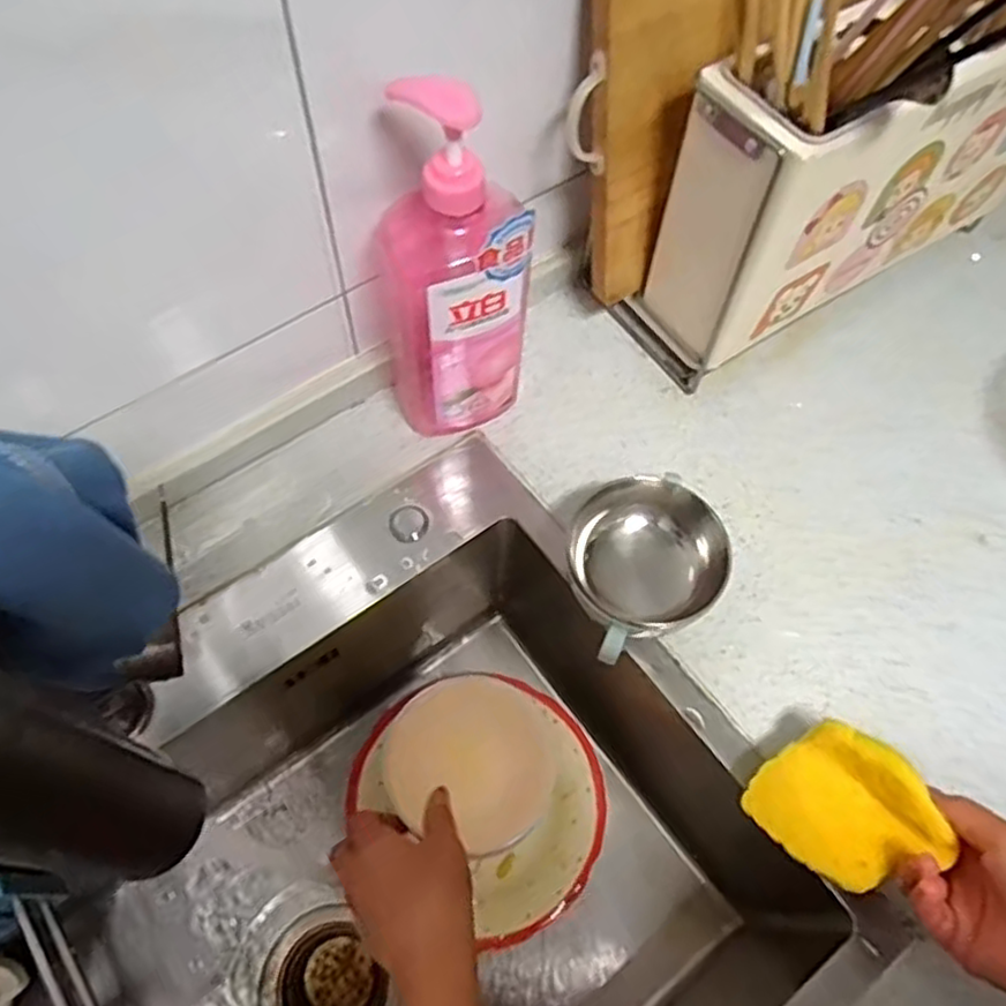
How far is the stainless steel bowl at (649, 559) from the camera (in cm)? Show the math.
Edge pixels: (574, 593), (718, 516)
True span ≈ 11.3 cm
Span in the image = √((718 − 574)² + (593 − 516)²) = 163 px
Focal length ≈ 780 px
Depth = focal length × true span ÷ span in the image = 780 × 11.3 ÷ 163 = 54.1 cm
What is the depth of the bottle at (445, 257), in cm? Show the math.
Edge pixels: (459, 80), (431, 438)
True span ≈ 24.2 cm
Span in the image = √((459 − 431)² + (438 − 80)²) = 359 px
Depth = focal length × true span ÷ span in the image = 780 × 24.2 ÷ 359 = 52.6 cm
